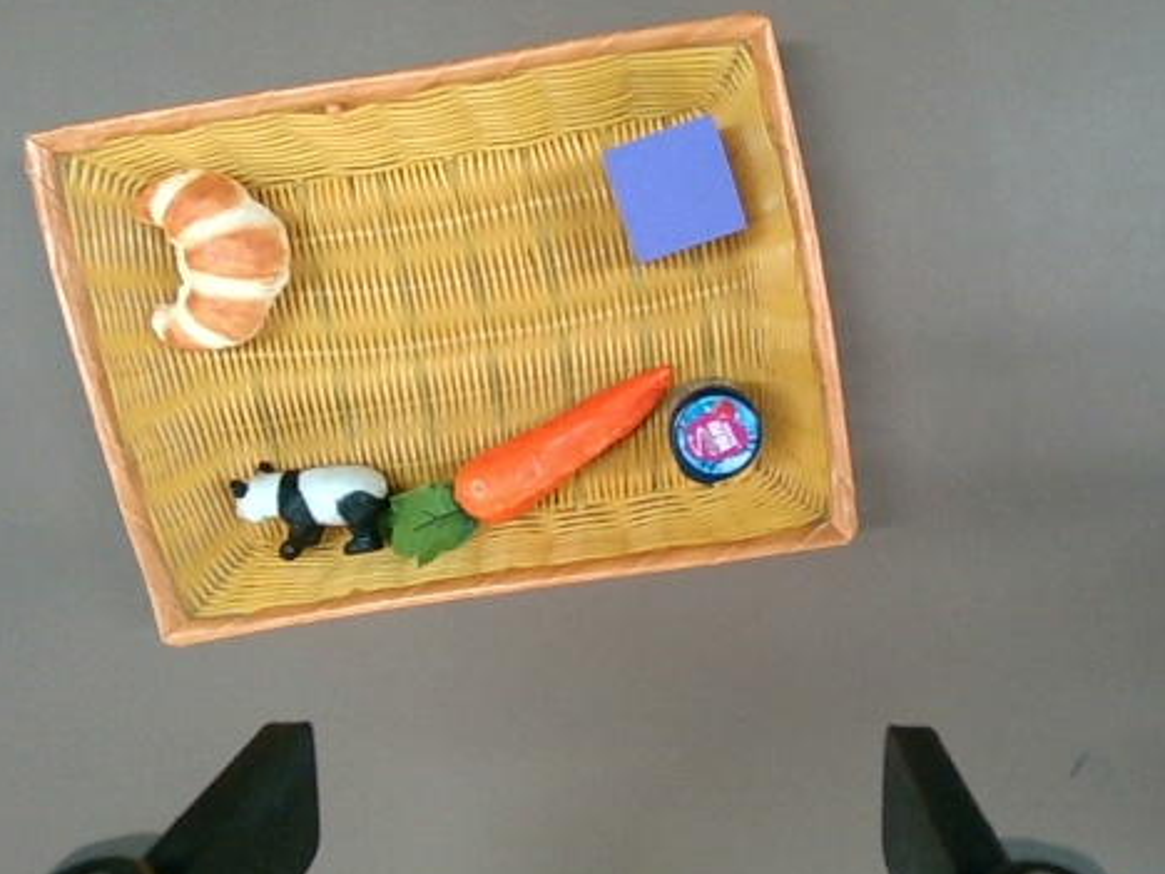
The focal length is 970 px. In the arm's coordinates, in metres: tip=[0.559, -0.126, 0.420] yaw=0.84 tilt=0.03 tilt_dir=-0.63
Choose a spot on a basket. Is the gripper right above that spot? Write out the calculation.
Basket: pixel (466, 295)
Where the gripper would land: (641, 443)
Error right in the image ≈ -0.101 m
Error up in the image ≈ 0.090 m
Image right, in the arm's axes = (cos(yaw), sin(yaw)) = (cos(0.84), sin(0.84)) = (0.667, 0.745)
Image up, in the arm's axes = (-sin(yaw), cos(yaw)) = (-0.745, 0.667)
Move = error right × image right + error up × image up = -0.101 × (0.667, 0.745) + 0.090 × (-0.745, 0.667) = (-0.134, -0.015) m
New position = tip + move = (0.559, -0.126) + (-0.134, -0.015) = (0.425, -0.141) m
Distance to move = √((-0.134)² + (-0.015)²) = 0.135 m
Lined up (within 0.02 m)? 0.135 ≥ 0.02, so no
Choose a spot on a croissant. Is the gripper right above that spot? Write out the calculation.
Croissant: pixel (230, 240)
Where the gripper would land: (641, 443)
Error right in the image ≈ -0.216 m
Error up in the image ≈ 0.121 m
Image right, in the arm's axes = (cos(yaw), sin(yaw)) = (cos(0.84), sin(0.84)) = (0.667, 0.745)
Image up, in the arm's axes = (-sin(yaw), cos(yaw)) = (-0.745, 0.667)
Move = error right × image right + error up × image up = -0.216 × (0.667, 0.745) + 0.121 × (-0.745, 0.667) = (-0.234, -0.080) m
New position = tip + move = (0.559, -0.126) + (-0.234, -0.080) = (0.325, -0.206) m
Distance to move = √((-0.234)² + (-0.080)²) = 0.247 m
Lined up (within 0.02 m)? 0.247 ≥ 0.02, so no
